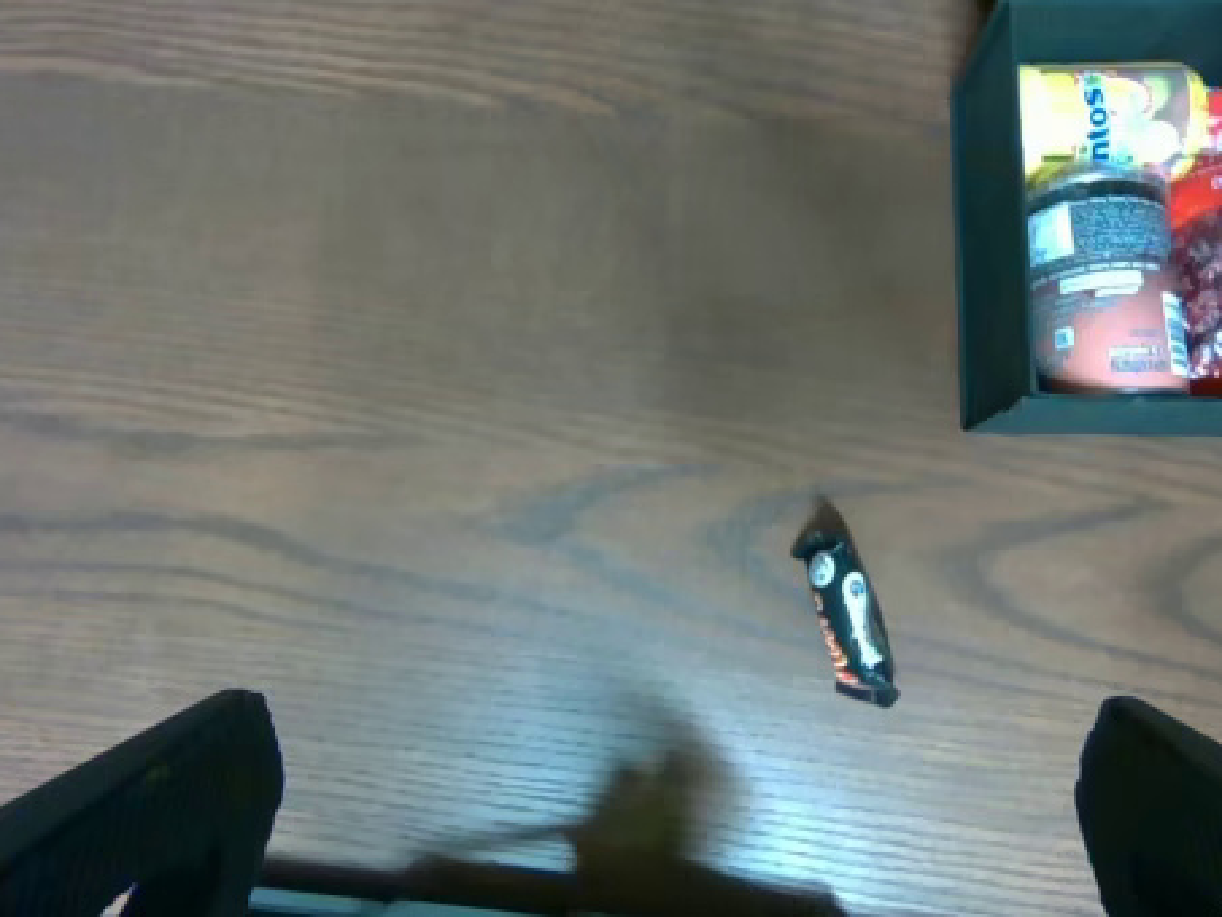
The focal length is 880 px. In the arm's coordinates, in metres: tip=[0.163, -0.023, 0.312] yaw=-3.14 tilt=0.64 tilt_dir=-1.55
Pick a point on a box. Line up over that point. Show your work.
Box: pixel (1199, 9)
Where the gripper would land: (671, 629)
Offset right in the image ~ 0.226 m
Offset up in the image ~ 0.269 m
Image right, in the arm's axes = (cos(yaw), sin(yaw)) = (cos(-3.14), sin(-3.14)) = (-1.000, -0.002)
Image up, in the arm's axes = (-sin(yaw), cos(yaw)) = (0.002, -1.000)
Move = offset right * image right + offset up * image up = 0.226 * (-1.000, -0.002) + 0.269 * (0.002, -1.000) = (-0.225, -0.269) m
New position = tip + move = (0.163, -0.023) + (-0.225, -0.269) = (-0.062, -0.292) m
Distance to move = sqrt((-0.225)**2 + (-0.269)**2) = 0.351 m
Already lined up (within 0.02 m)? 0.351 >= 0.02, so no
